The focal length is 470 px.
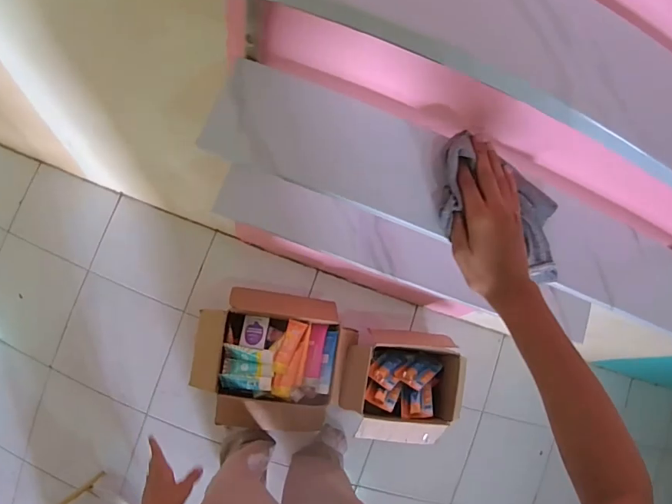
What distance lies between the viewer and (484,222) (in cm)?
41.4

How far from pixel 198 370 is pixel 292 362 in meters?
0.240

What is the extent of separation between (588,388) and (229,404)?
895 millimetres

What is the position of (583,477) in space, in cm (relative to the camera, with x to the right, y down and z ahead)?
(19.4, 17.8, 30.2)

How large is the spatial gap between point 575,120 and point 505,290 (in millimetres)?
219

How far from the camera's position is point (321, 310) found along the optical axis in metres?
1.196

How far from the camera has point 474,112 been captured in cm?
45.2

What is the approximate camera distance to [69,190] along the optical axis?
3.890 feet

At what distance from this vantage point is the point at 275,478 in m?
1.042

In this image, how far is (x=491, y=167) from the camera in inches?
17.17

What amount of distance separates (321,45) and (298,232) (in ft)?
0.984

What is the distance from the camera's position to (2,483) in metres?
0.983

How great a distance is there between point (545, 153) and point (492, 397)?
1034 millimetres

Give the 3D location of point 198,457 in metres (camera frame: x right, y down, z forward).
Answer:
(-0.350, 0.539, 1.112)

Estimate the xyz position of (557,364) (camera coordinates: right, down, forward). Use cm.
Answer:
(18.9, 9.8, 36.5)

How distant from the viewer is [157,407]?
113.2 cm

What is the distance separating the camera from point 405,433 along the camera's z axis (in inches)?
43.39
